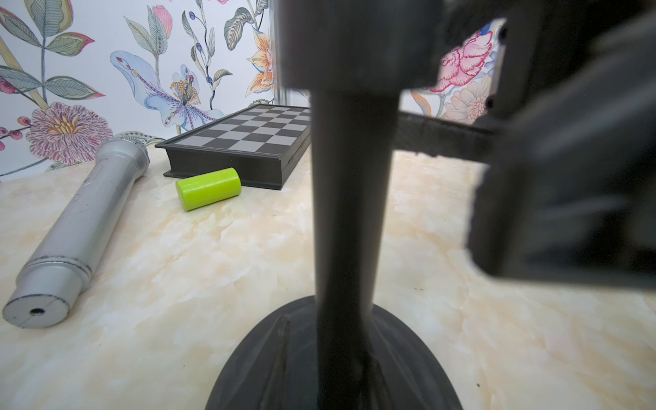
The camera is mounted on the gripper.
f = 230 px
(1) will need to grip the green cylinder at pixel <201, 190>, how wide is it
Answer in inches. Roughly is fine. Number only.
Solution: 1
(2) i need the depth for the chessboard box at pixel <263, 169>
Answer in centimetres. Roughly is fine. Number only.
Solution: 27
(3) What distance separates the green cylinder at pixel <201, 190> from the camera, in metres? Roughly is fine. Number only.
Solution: 0.23
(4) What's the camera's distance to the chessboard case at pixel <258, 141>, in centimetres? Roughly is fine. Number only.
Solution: 31
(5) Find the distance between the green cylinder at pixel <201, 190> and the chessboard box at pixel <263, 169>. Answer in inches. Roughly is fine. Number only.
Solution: 3
